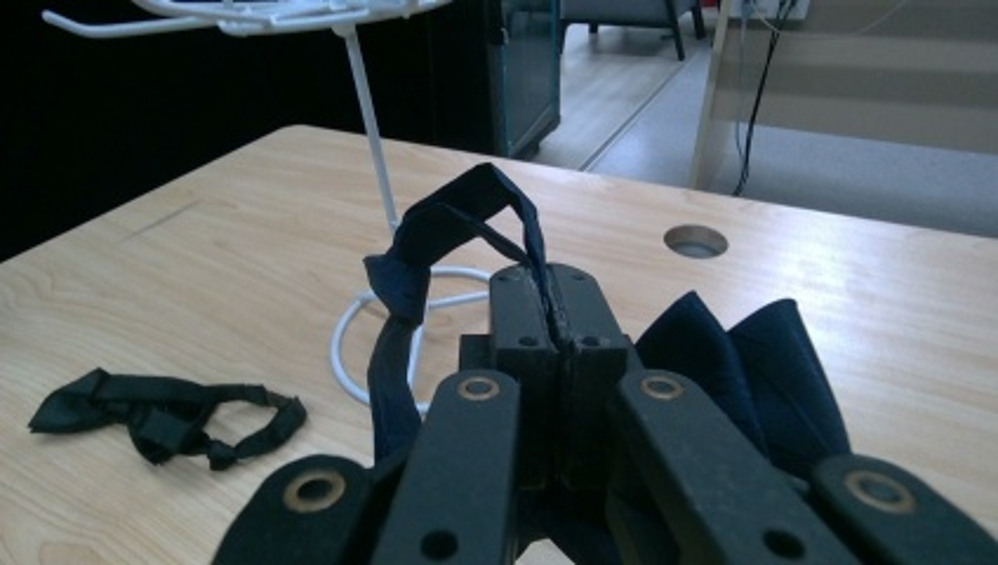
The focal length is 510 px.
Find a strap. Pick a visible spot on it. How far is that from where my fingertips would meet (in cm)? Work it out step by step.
Where the fingertips would meet: at (538, 312), depth ≈ 11.2 cm
Strap: at (116, 401), depth ≈ 29.5 cm
Forward = object depth - fingertip depth = 29.5 - 11.2 = 18.3 cm
Right of the fingertips ≈ -23.1 cm
Down from the fingertips ≈ 6.3 cm
Distance = sqrt(forward^2 + right^2 + down^2) = sqrt(18.3^2 + (-23.1)^2 + 6.3^2) = 30.1 cm
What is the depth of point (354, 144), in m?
0.616
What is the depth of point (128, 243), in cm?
47.1
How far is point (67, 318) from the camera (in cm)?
38.9
